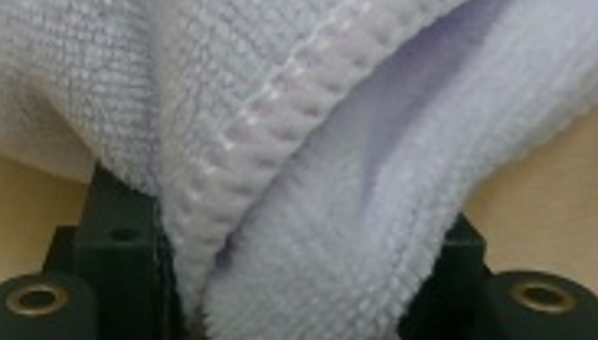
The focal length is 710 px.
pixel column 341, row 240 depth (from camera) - 8.0 cm
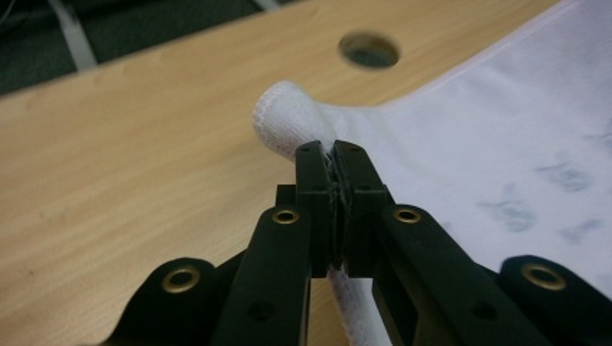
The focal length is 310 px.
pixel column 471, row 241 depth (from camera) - 16.8 cm
